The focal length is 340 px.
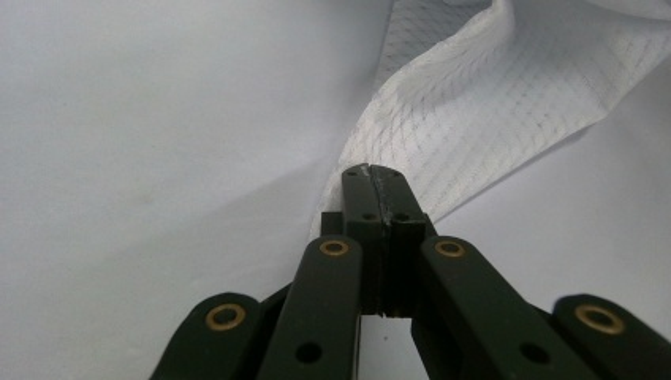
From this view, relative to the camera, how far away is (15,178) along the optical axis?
92 mm

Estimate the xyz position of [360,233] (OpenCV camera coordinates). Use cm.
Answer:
(0.5, 0.9, 7.4)

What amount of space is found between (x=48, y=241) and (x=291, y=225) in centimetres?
6.4

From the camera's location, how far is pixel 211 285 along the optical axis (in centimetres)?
9.5

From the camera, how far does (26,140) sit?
96 mm

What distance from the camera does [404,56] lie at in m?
0.14

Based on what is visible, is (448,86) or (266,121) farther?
(448,86)

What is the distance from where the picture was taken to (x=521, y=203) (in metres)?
0.13

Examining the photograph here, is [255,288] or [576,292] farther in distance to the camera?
[576,292]

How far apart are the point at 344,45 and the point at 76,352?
0.13 metres

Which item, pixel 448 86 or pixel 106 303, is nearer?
pixel 106 303

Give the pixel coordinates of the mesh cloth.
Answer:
(477, 103)

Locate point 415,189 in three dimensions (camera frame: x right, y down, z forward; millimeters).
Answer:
(27, 0, 115)

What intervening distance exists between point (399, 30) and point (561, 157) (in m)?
0.09

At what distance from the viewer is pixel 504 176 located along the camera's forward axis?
132mm

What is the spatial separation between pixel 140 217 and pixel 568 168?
16.4cm

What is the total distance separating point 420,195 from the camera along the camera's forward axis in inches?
4.51

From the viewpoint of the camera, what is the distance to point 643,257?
0.460 ft
